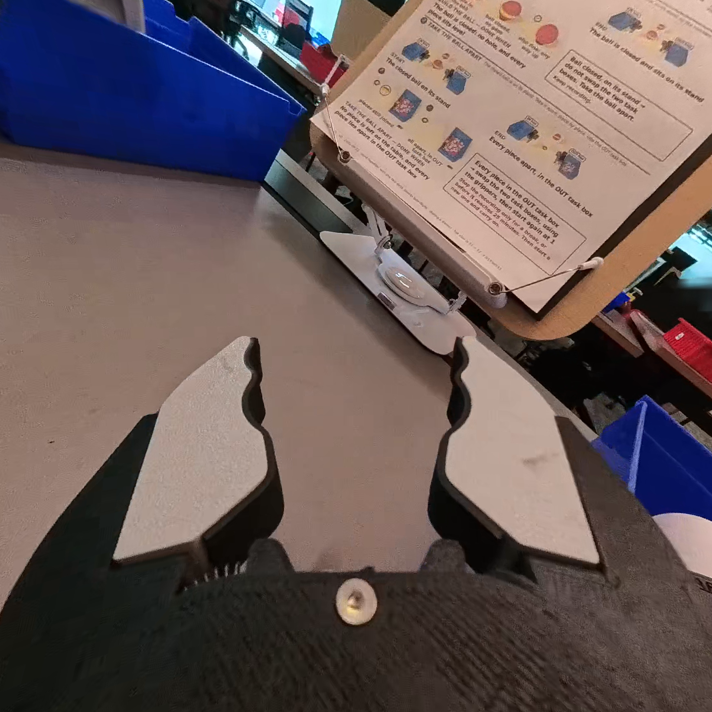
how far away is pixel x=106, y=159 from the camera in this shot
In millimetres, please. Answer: 311mm.
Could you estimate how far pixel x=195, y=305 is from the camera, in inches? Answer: 9.7in.
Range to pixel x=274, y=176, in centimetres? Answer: 51.9cm.
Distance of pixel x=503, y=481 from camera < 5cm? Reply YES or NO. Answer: NO.
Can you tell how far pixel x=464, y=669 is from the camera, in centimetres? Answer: 4.3cm.
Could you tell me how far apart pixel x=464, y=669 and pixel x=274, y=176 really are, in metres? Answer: 0.581m.
